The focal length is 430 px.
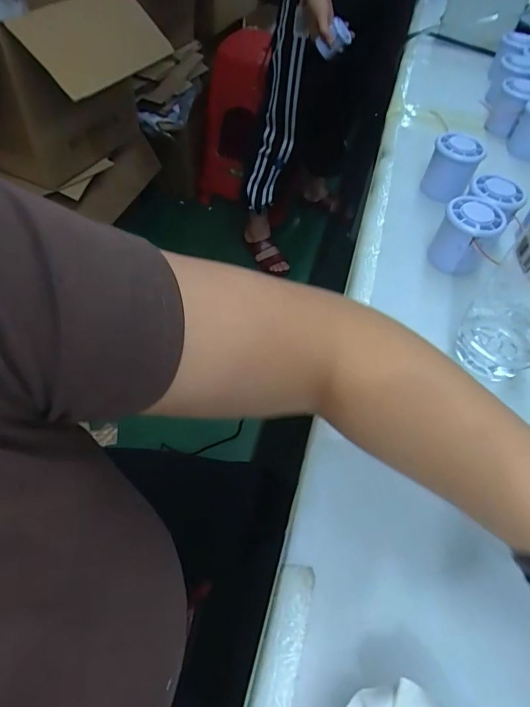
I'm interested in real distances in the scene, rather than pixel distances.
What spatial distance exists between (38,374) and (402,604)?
25.0 cm

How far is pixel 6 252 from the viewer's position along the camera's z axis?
0.11 m

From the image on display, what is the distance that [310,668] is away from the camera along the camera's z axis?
24.0 cm

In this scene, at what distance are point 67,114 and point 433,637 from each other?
3.665 feet

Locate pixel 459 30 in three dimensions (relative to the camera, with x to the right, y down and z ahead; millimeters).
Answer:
(370, -614, 822)

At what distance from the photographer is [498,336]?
36.6 centimetres

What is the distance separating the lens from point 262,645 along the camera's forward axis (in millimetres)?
250

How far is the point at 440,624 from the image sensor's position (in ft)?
0.85

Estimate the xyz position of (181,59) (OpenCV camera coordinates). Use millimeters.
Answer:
(-286, -1008, 1479)

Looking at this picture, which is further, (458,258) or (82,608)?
(458,258)

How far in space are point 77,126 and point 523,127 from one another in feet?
2.97

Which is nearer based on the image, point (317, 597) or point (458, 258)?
point (317, 597)

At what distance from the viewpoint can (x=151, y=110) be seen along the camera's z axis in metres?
1.38

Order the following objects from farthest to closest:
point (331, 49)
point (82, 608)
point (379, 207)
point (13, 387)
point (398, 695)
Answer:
point (331, 49) → point (379, 207) → point (398, 695) → point (82, 608) → point (13, 387)

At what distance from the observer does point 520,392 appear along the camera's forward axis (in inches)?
14.42

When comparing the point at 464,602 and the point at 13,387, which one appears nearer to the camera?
the point at 13,387

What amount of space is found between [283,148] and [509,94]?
32.23 inches

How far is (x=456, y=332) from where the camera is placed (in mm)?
387

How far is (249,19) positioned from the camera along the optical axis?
170.2cm

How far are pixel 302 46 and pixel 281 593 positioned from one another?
1247mm

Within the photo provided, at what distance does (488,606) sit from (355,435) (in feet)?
0.48

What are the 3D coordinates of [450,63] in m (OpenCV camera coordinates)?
(0.356, -0.557, 0.829)

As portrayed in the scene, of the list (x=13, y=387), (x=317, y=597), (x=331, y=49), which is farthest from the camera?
(x=331, y=49)
